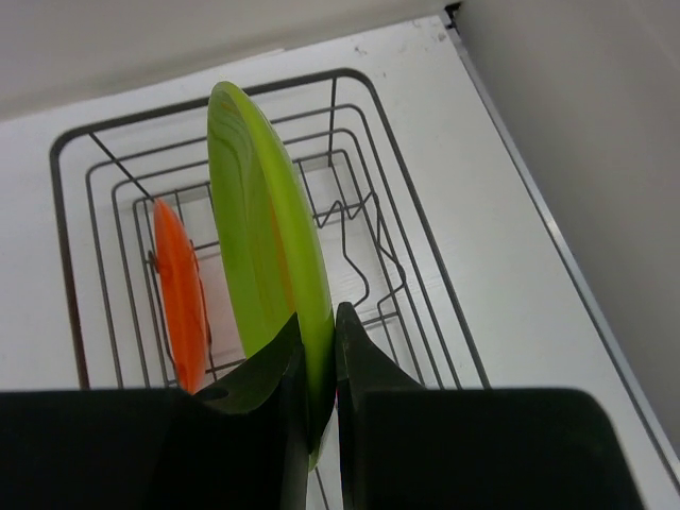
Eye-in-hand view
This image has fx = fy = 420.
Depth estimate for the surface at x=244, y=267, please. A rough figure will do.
0.22 metres
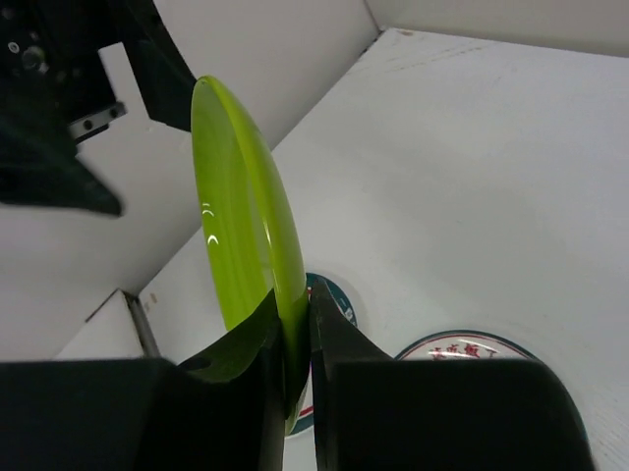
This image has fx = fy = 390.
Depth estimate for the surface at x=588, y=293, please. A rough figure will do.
0.34 metres
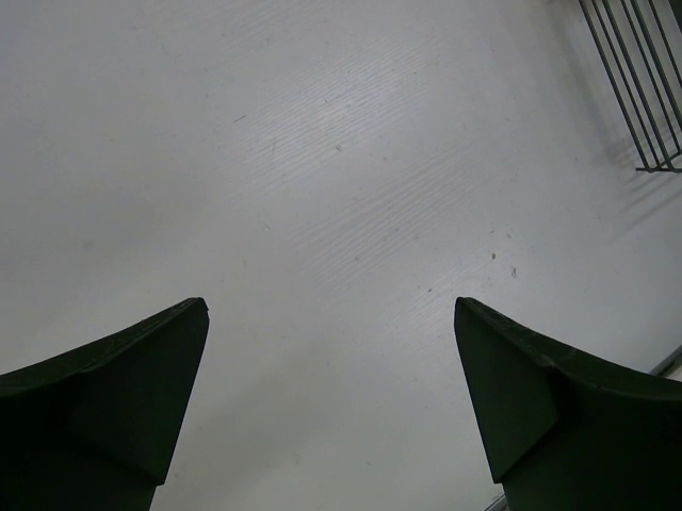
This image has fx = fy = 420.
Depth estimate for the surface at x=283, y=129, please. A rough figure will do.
0.34 metres
